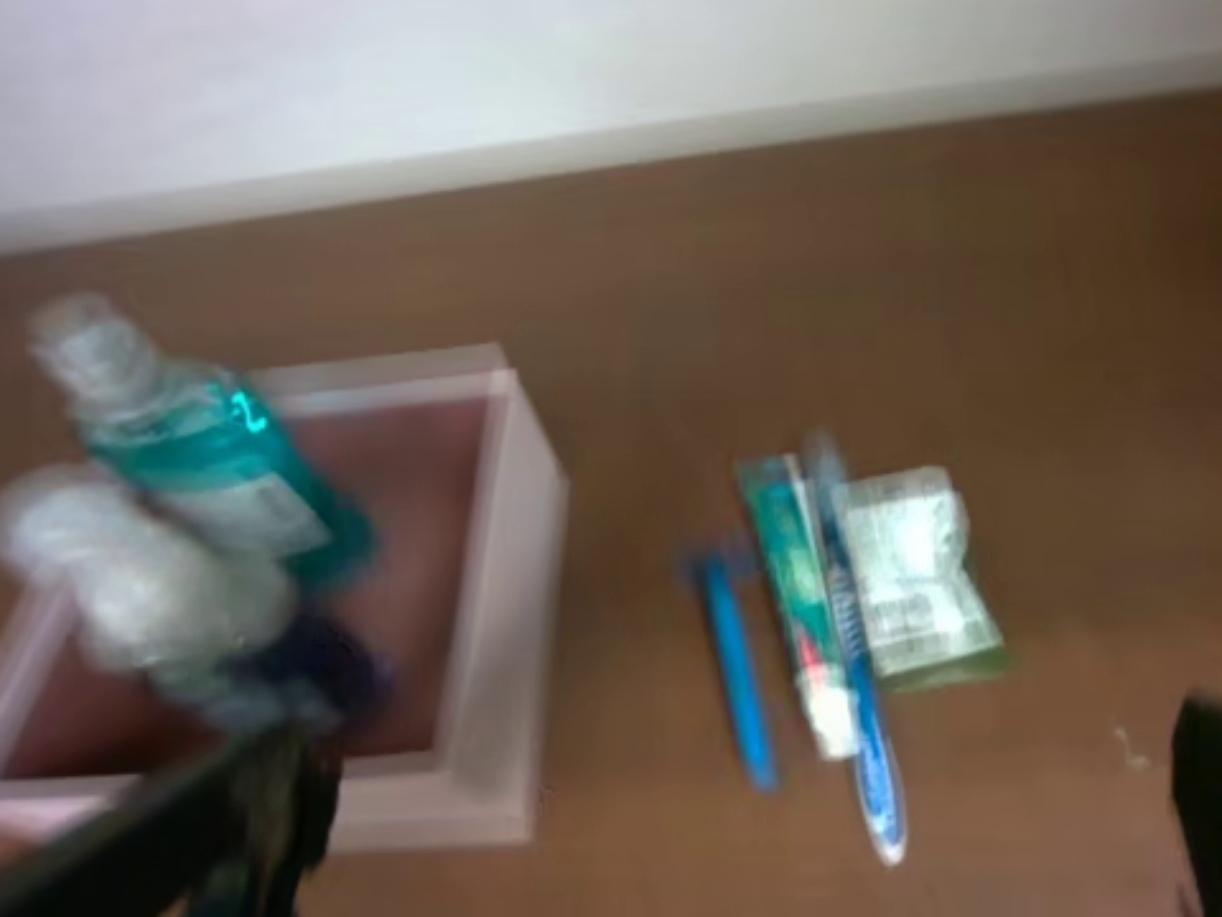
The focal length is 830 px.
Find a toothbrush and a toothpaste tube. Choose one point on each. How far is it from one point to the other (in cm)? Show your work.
Toothbrush: pixel (874, 760), depth: about 33.5 cm
Toothpaste tube: pixel (772, 475), depth: about 44.7 cm
Offset in the image plane: about 11.8 cm
Depth offset = 44.7 - 33.5 = 11.2 cm
Distance = sqrt(offset in the image plane^2 + depth offset^2) = sqrt(11.8^2 + 11.2^2) = 16.3 cm
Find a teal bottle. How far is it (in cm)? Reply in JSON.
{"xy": [184, 431], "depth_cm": 33.8}
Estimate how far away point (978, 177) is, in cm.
58.1
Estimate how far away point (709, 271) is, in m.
0.560
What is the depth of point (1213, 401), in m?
0.436
